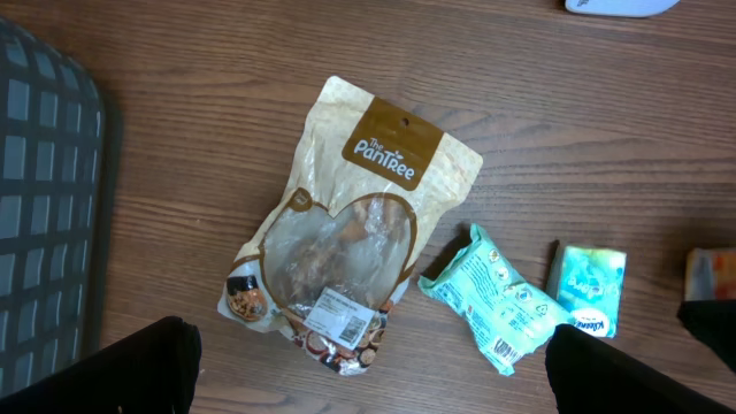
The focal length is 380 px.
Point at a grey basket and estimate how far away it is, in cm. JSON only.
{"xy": [52, 107], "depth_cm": 24.8}
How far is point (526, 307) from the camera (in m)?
0.309
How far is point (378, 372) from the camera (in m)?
0.342
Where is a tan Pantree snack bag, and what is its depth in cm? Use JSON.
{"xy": [384, 171], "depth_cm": 30.5}
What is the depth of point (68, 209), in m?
0.277
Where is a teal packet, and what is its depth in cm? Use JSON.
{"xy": [512, 315], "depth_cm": 31.0}
